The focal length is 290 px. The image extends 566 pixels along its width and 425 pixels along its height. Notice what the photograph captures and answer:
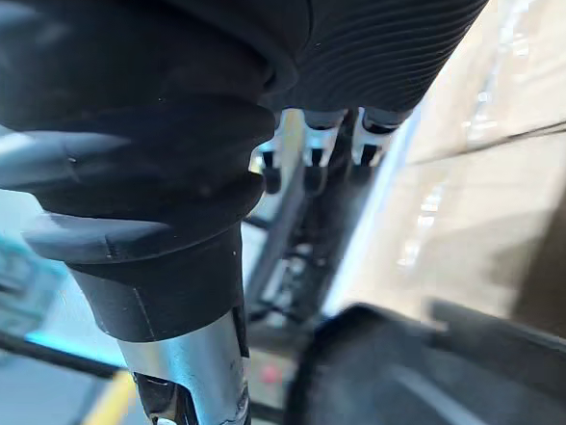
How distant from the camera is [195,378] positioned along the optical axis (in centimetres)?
8.4

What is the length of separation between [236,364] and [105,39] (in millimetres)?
90

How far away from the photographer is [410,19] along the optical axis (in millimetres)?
67

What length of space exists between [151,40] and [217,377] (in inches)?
3.47

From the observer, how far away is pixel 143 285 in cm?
6.7

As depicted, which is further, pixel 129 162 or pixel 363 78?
pixel 363 78

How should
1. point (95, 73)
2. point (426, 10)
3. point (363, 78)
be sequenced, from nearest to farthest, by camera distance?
point (95, 73), point (426, 10), point (363, 78)

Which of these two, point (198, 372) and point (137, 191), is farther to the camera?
point (198, 372)

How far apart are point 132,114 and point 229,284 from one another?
0.159 feet

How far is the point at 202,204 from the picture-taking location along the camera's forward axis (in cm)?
6.1

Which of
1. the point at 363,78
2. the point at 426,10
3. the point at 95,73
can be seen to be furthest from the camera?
the point at 363,78

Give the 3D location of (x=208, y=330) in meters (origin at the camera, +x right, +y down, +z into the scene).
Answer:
(-0.021, 0.033, 0.079)

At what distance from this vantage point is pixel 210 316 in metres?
0.078

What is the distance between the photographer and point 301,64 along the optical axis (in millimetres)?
77

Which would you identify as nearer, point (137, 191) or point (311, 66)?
point (137, 191)

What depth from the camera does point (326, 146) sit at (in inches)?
6.70

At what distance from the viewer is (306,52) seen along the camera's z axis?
0.073 metres

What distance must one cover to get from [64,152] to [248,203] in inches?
1.46

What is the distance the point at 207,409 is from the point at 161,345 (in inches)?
1.25

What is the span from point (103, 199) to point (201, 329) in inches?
1.72

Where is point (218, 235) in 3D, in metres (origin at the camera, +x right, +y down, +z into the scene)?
(-0.015, 0.006, 0.068)

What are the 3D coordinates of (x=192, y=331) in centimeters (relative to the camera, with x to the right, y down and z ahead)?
(-2.5, 3.2, 7.7)

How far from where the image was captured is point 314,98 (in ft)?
0.328
